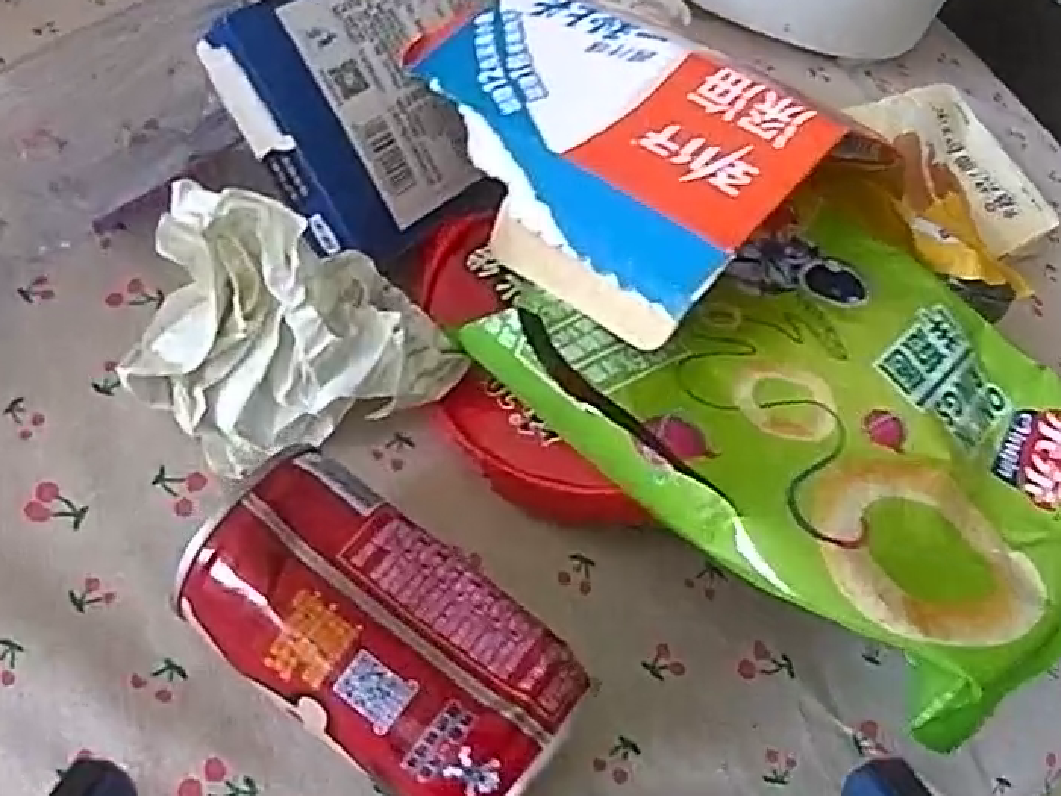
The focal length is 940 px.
1. In photo terms, if a rope tied to the white tissue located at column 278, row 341 is pulled leftwards, does the white tissue move away from the centre or toward the centre?
away from the centre
2. To keep a napkin apart from the white tissue, which side of the photo, left or right, should it be placed on?
right
